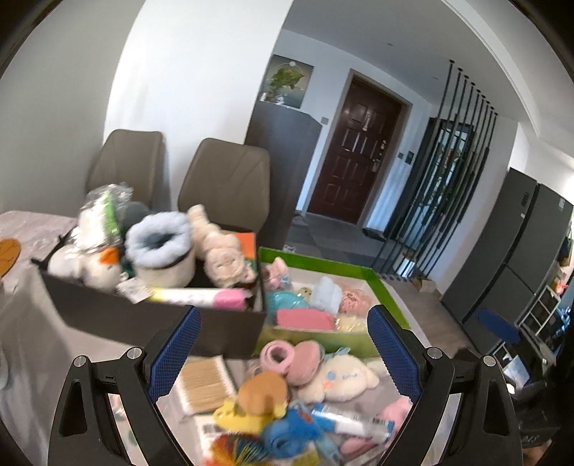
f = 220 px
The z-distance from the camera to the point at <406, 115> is 234 cm.
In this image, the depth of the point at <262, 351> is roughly 25 cm.
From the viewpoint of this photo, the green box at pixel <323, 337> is 27 cm away.
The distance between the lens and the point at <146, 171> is 89 cm.
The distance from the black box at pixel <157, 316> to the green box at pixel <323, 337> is 21 cm.
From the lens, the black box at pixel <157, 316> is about 20 cm away.
